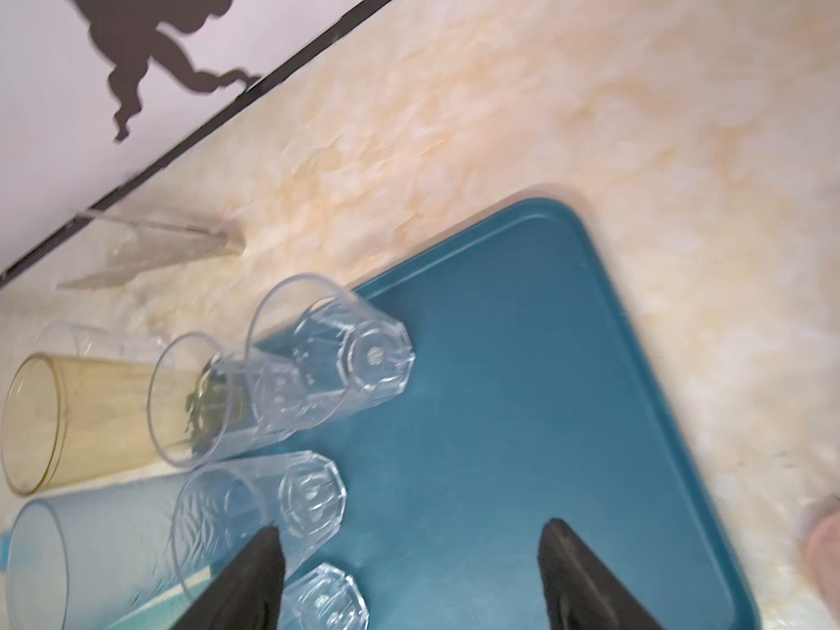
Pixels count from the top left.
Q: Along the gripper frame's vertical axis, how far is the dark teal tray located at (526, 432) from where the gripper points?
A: Down: 83 mm
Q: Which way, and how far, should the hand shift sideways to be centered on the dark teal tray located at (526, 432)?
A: Right: 77 mm
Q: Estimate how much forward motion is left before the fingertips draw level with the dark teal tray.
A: 129 mm
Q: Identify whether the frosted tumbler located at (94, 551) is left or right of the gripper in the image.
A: Left
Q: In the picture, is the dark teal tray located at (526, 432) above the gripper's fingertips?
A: Yes
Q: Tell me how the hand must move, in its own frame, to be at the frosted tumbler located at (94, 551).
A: Left: 176 mm, down: 117 mm and forward: 79 mm
